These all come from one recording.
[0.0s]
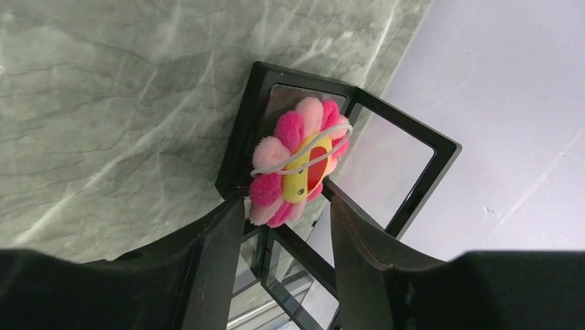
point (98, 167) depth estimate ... 4 inches
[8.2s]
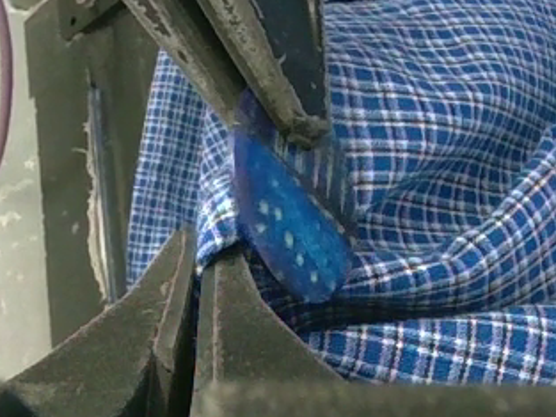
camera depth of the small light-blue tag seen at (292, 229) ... 6 inches
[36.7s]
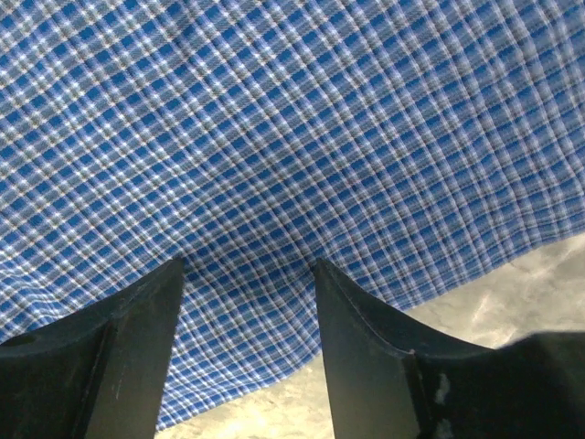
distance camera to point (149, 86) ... 5 inches
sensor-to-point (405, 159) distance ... 6 inches
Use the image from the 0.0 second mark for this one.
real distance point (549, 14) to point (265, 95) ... 8 inches
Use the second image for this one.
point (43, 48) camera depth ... 20 inches
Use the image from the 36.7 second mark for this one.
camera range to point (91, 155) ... 5 inches
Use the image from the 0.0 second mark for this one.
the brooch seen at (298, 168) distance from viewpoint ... 6 inches
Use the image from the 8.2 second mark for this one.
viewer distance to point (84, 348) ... 4 inches
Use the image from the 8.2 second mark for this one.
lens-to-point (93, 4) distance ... 19 inches
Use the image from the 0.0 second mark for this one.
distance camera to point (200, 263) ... 3 inches
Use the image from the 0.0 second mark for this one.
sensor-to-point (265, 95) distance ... 5 inches
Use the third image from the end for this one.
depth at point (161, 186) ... 5 inches
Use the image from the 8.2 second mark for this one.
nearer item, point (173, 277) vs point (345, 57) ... point (173, 277)
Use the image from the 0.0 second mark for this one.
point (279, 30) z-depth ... 5 inches
